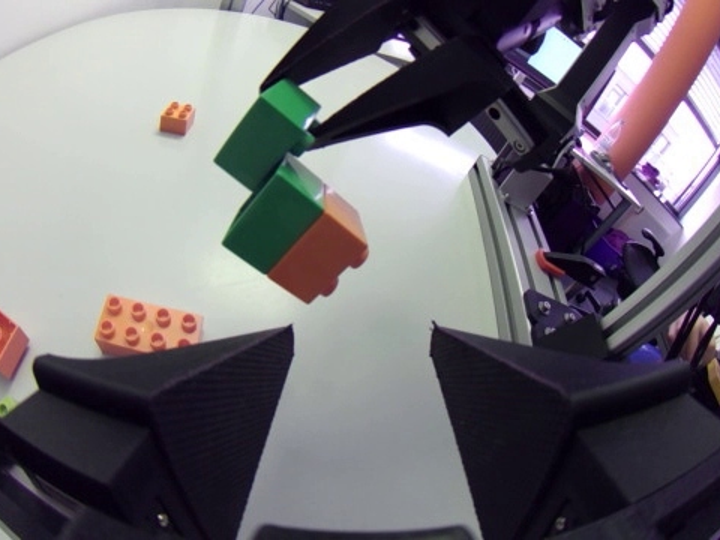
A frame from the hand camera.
Input: In this picture, how far from the camera is the point at (95, 59)? (in centimeters) Round it. Number only.
Output: 33
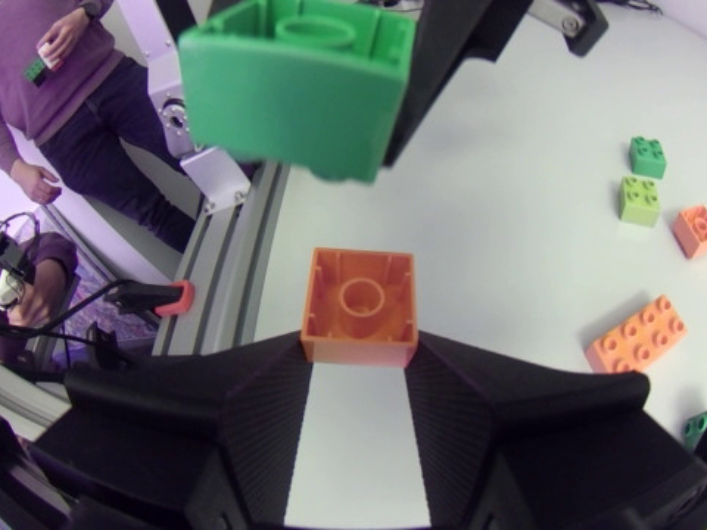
Input: In this picture, how far from the camera is the point at (579, 208)? (in centimeters) Round it. Number only.
Output: 21
